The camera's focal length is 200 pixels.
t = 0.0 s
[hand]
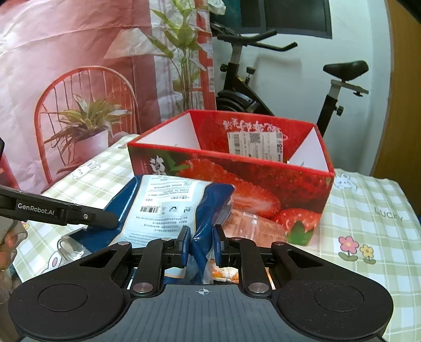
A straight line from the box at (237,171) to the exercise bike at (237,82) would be 986 mm long.
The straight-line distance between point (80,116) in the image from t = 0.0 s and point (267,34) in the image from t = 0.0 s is 795 mm.
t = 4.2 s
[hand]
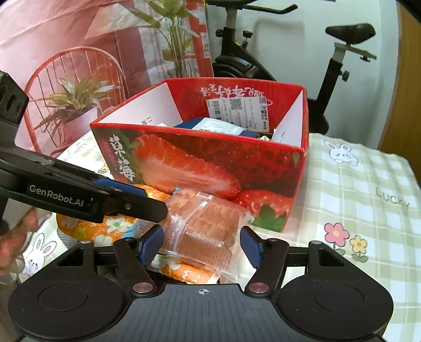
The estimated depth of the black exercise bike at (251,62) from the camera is 887 mm.
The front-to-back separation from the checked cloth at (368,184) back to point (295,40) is 562 mm.
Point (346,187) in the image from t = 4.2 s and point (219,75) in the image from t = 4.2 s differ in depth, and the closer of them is point (346,187) in the image from t = 4.2 s.
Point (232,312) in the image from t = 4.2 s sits 45 mm from the camera.
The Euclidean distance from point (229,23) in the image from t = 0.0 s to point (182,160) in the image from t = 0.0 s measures 1580 mm.
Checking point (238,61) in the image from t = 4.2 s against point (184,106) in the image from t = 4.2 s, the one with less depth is point (184,106) in the image from t = 4.2 s.
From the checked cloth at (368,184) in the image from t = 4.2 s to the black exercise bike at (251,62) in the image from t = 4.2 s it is 901 mm.
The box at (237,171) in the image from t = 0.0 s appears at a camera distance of 242 mm.
